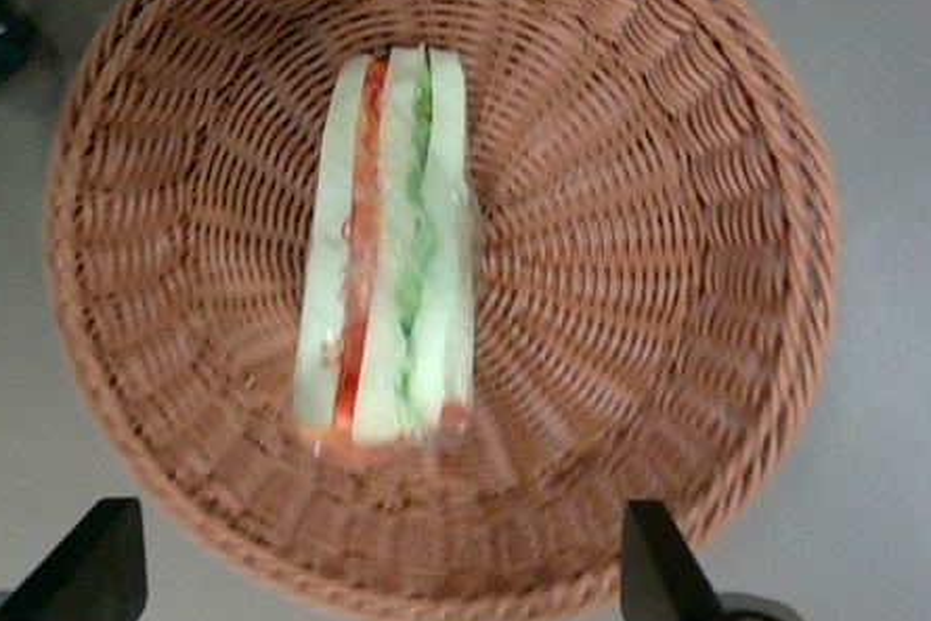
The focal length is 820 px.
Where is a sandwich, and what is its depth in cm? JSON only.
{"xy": [386, 259], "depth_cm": 28.8}
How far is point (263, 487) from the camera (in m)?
0.348
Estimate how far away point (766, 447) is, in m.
0.296
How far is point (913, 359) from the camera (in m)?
0.332
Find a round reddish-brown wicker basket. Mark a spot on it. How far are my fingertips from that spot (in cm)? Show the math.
Where the fingertips would meet: at (390, 510), depth ≈ 16.3 cm
Round reddish-brown wicker basket: at (655, 263), depth ≈ 32.8 cm
Forward = object depth - fingertip depth = 32.8 - 16.3 = 16.5 cm
Right of the fingertips ≈ 9.5 cm
Down from the fingertips ≈ -4.7 cm
Total distance = √(forward² + right² + down²) = √(16.5² + 9.5² + (-4.7)²) = 19.6 cm
